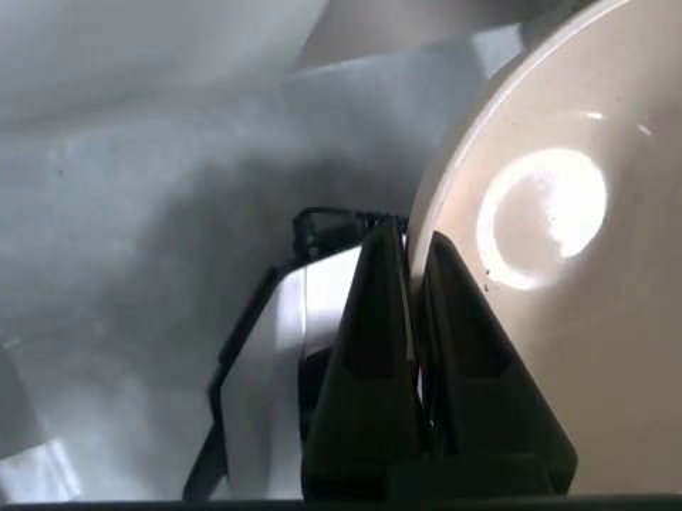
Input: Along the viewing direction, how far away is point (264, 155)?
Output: 27.1 in
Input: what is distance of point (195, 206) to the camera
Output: 26.6 in
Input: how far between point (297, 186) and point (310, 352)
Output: 11.9 in
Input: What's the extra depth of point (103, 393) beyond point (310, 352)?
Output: 7.9 in
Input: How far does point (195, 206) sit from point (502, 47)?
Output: 21.7 in
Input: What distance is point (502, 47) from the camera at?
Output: 29.5 in
